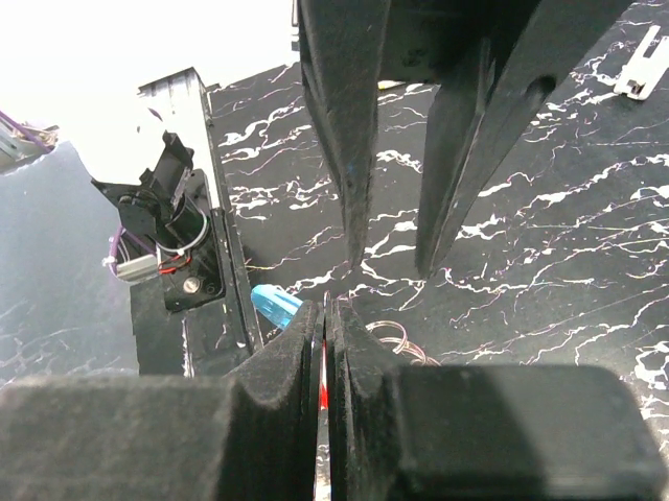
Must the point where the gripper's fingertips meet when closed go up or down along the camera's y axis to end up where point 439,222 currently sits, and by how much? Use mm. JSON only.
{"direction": "up", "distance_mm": 28}

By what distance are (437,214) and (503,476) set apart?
0.399 ft

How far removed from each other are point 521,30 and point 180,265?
1.462 feet

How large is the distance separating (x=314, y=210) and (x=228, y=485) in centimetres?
45.6

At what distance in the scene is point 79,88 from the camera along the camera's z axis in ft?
0.96

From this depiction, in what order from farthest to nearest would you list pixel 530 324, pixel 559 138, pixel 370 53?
1. pixel 559 138
2. pixel 530 324
3. pixel 370 53

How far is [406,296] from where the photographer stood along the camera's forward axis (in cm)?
41.6

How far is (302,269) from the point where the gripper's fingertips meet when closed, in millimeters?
306

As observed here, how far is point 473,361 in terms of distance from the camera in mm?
375

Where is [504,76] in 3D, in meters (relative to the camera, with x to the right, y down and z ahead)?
(0.044, -0.046, 0.106)

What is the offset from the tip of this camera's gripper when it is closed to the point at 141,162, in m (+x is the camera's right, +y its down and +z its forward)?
(-0.158, -0.096, 0.200)

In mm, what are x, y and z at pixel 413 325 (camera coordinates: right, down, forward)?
(76, 69, 401)

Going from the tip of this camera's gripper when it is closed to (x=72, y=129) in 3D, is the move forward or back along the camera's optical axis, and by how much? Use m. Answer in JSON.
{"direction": "forward", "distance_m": 0.169}

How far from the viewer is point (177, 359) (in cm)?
42.8

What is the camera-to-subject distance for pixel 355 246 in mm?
151

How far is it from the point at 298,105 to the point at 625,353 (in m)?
0.48

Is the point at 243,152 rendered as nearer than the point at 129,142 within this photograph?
No

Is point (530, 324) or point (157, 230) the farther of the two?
point (157, 230)

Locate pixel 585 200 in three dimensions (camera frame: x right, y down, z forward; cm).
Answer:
(26.5, -5.7, 43.2)

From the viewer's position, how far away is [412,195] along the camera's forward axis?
47.5 centimetres

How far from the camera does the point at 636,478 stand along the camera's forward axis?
0.03 meters

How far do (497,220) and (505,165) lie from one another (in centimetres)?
7.7

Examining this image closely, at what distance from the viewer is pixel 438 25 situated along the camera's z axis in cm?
12.4

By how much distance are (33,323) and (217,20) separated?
486 mm

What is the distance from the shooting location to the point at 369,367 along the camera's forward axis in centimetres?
8.3

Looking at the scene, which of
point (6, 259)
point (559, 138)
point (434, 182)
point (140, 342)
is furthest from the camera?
point (6, 259)

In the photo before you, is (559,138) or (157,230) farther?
(559,138)
